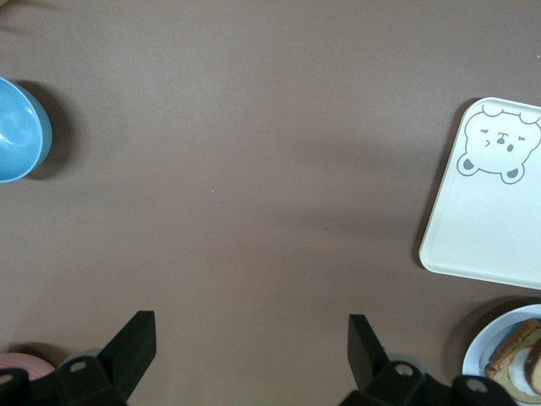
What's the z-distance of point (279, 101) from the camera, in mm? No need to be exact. 452 mm.
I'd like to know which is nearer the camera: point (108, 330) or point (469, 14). Point (469, 14).
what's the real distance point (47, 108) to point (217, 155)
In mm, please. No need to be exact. 241 mm.
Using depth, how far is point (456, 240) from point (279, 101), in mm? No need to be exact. 344 mm.
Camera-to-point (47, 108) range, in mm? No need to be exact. 449 mm.
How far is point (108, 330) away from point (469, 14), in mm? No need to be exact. 711 mm.
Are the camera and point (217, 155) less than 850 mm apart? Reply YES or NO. YES.
